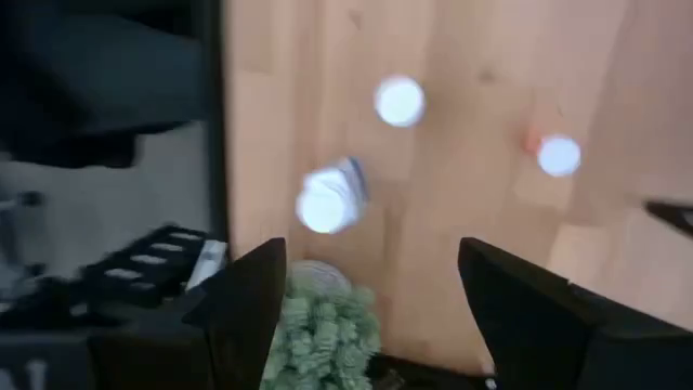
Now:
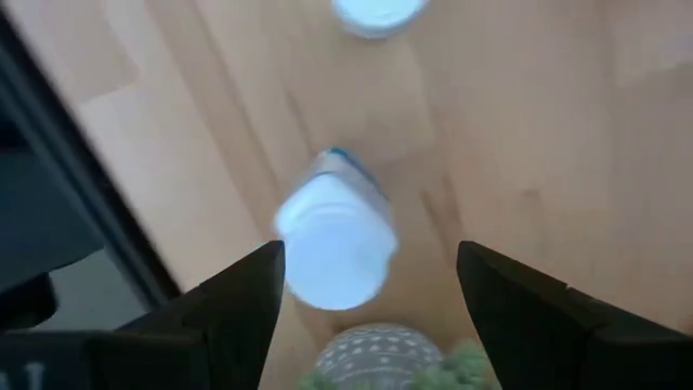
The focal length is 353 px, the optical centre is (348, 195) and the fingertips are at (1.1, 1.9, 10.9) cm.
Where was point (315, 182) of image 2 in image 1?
[333, 172]
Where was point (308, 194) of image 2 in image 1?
[327, 174]
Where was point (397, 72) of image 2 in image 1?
[401, 141]
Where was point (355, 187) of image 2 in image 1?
[352, 186]
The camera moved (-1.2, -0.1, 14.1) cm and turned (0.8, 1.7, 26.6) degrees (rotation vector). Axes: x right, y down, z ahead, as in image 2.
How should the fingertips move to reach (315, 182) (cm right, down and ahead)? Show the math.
Match in image 1: (333, 172)
Lens distortion: small
Without the rotation = (333, 172) rotated by (-0.8, -1.7, -26.6) degrees = (315, 188)
Parallax in y = 188 - 182 = 6 px, too small to triangulate
Estimated depth ≈ 12.5 cm
Right of the camera = (x - centre x) · depth / focal length = (315 - 348) · 12.5 / 353 = -1.2 cm
Down from the camera = (y - centre y) · depth / focal length = (182 - 195) · 12.5 / 353 = -0.5 cm
Offset = (right, down, depth) - fingertips = (-1.2, -0.5, 12.5) - (1.1, 1.9, 10.9) = (-2.3, -2.4, 1.6) cm
If I closed now, would that point be between the fingertips? no
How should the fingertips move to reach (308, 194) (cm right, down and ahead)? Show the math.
Match in image 1: (327, 174)
Lens distortion: small
Without the rotation = (327, 174) rotated by (-0.8, -1.7, -26.6) degrees = (311, 193)
Parallax in x = 311 - 308 = 3 px, too small to triangulate
Estimated depth ≈ 12.3 cm
Right of the camera = (x - centre x) · depth / focal length = (308 - 348) · 12.3 / 353 = -1.4 cm
Down from the camera = (y - centre y) · depth / focal length = (194 - 195) · 12.3 / 353 = 0.0 cm
Offset = (right, down, depth) - fingertips = (-1.4, 0.0, 12.3) - (1.1, 1.9, 10.9) = (-2.5, -1.9, 1.4) cm
If I closed now, would that point be between the fingertips? no
